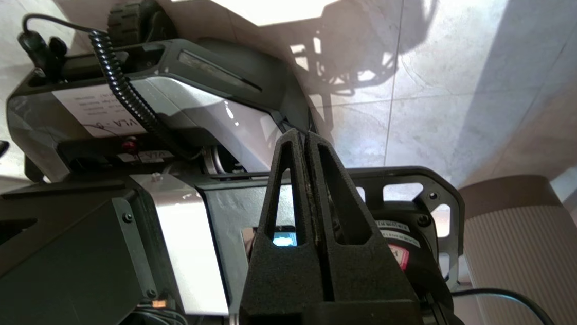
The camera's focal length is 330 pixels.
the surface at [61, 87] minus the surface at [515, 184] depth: -44.1 cm
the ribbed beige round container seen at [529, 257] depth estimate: 77.6 cm
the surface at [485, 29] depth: 55.8 cm
